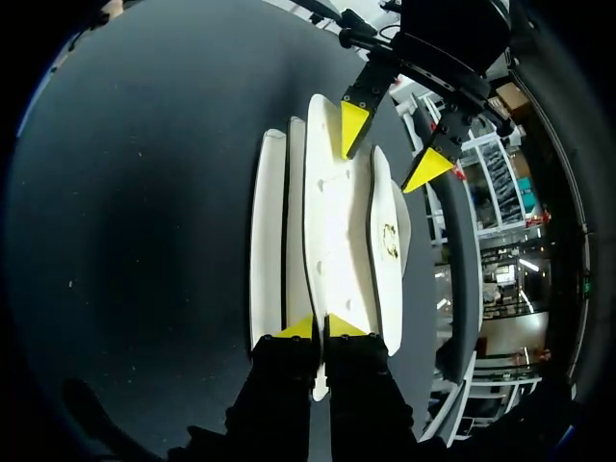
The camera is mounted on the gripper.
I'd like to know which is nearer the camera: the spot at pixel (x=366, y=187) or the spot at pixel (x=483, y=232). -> the spot at pixel (x=366, y=187)
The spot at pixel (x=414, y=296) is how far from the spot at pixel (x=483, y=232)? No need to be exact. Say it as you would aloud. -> two thousand four hundred eight millimetres
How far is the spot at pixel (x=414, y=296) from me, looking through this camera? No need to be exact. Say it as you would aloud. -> three hundred four millimetres
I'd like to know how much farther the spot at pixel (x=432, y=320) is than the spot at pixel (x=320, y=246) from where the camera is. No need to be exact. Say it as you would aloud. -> two hundred fifty millimetres
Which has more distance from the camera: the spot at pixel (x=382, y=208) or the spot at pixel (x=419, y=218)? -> the spot at pixel (x=419, y=218)
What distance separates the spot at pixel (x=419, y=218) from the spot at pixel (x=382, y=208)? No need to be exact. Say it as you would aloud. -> two hundred seventy-eight millimetres
